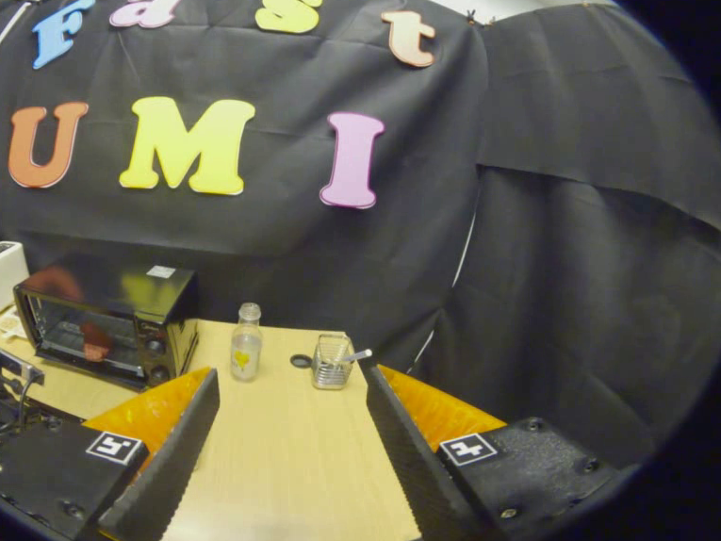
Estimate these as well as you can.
### Does the spot at pixel <337, 313> or the spot at pixel <342, 94> sit farther from the camera?
The spot at pixel <337, 313>.

### distance from the spot at pixel <337, 313> to the spot at pixel <386, 73>? Answer in m. No need to be exact.
0.87 m.

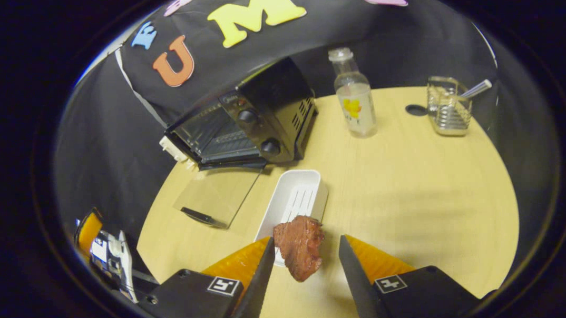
### Does the spot at pixel <344, 277> or the spot at pixel <408, 132> sit farther from the camera?
The spot at pixel <408, 132>.

### distance from the spot at pixel <429, 135> to the spot at pixel <163, 195>? Answer in m. No need to be exact.
0.91 m.

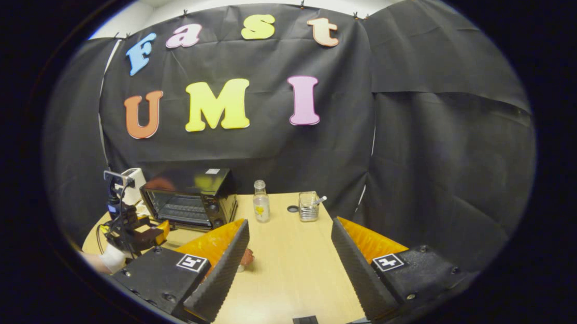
### Does the spot at pixel <354, 123> or the spot at pixel <325, 254> sit farther from the camera?
The spot at pixel <354, 123>.

### distance from the spot at pixel <325, 254> to the spot at pixel <398, 71>? Answer in m. No need to be exact.
0.96 m.

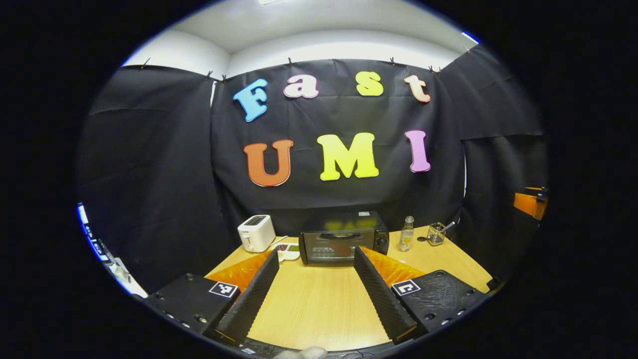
### distance from the spot at pixel <412, 167> to the spot at pixel <378, 230>? Answer in m. No need to be exact.
0.55 m.

